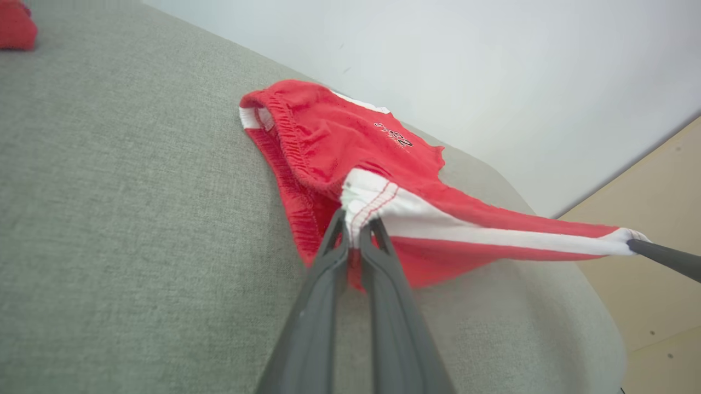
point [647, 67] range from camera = 74.3 centimetres
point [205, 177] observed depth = 16.7 centimetres
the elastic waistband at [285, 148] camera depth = 19.3 centimetres
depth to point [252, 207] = 17.3 centimetres
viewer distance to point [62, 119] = 13.9 centimetres
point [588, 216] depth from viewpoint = 110.6 centimetres
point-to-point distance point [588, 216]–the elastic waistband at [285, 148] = 138.6 centimetres
